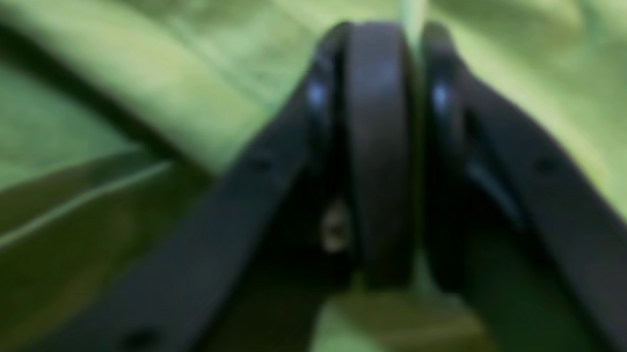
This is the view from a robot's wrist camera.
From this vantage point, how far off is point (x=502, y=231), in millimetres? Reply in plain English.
The z-distance from the camera to point (x=502, y=231) is 81 millimetres.
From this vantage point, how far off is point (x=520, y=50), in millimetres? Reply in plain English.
The z-distance from the camera to point (x=520, y=50) is 137 millimetres.
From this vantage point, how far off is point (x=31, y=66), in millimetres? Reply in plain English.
The z-distance from the camera to point (x=31, y=66) is 144 millimetres.
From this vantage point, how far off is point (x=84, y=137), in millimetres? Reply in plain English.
The z-distance from the camera to point (x=84, y=137) is 142 millimetres.
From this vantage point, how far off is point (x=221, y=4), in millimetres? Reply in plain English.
The z-distance from the camera to point (x=221, y=4) is 132 millimetres.
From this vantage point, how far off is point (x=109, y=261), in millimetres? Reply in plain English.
The z-distance from the camera to point (x=109, y=261) is 141 millimetres.
